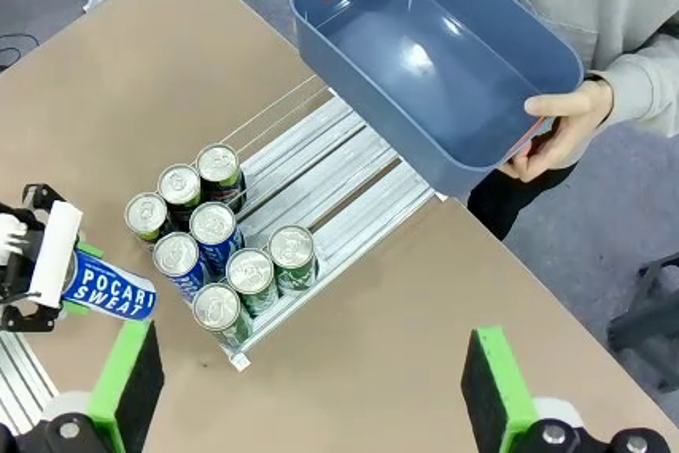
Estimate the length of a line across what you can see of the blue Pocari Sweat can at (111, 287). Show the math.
Actual size ~ 4.7 cm
Edge pixels: (103, 311), (118, 267)
Apparent size = sqrt((118 - 103)**2 + (311 - 267)**2) = 46 px
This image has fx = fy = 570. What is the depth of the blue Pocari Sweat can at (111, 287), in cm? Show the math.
Depth = focal length * actual size / apparent size = 570 * 4.7 / 46 = 58.2 cm
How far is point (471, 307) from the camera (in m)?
0.723
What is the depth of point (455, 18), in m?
0.656
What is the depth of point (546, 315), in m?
0.715
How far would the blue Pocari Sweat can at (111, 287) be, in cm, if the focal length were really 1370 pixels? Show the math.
Depth = focal length * actual size / apparent size = 1370 * 4.7 / 46 = 140.0 cm
